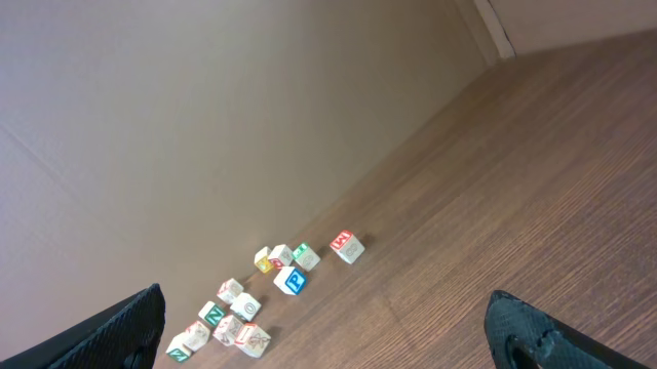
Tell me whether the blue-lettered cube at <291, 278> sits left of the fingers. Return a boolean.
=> True
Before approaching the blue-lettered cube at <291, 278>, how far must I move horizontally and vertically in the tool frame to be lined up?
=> 5.3 cm left; 25.9 cm down
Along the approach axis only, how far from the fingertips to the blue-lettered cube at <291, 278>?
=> 31.6 cm
